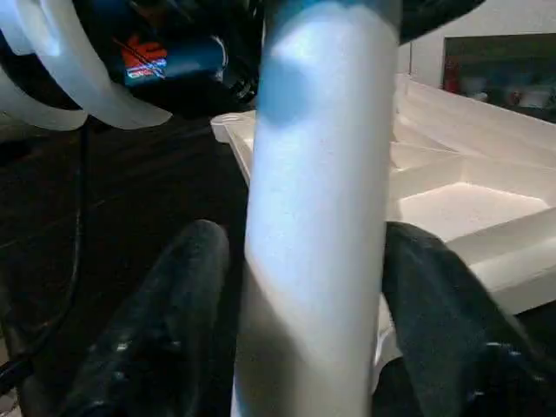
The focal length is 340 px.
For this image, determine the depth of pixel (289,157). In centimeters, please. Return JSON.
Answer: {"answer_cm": 8.6}
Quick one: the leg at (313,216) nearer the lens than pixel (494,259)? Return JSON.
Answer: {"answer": true}
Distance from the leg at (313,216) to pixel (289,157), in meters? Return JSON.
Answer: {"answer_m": 0.016}
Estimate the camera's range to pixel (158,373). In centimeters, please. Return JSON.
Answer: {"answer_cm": 5.9}
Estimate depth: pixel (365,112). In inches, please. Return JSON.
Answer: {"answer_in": 3.4}
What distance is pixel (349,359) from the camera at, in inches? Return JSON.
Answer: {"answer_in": 3.2}
